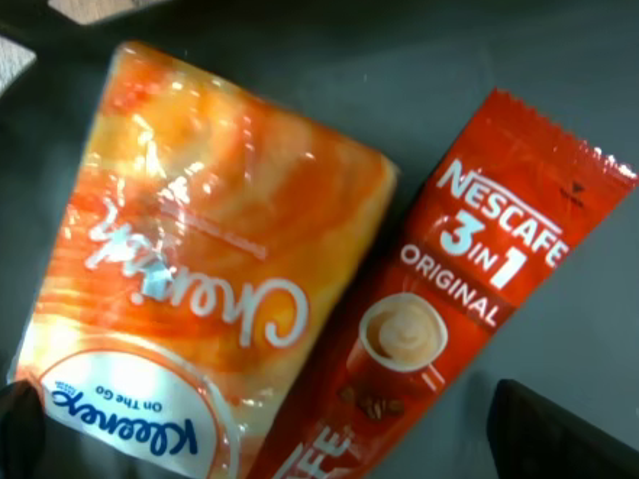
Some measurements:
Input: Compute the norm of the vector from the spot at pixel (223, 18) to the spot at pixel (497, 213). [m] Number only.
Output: 0.068
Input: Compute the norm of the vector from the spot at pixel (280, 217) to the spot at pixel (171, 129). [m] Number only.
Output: 0.024
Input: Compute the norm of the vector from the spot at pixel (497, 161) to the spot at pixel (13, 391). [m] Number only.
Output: 0.104
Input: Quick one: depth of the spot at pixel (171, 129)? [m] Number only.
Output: 0.078
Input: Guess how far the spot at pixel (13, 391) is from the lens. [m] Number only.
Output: 0.081
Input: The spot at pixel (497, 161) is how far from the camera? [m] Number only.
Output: 0.100
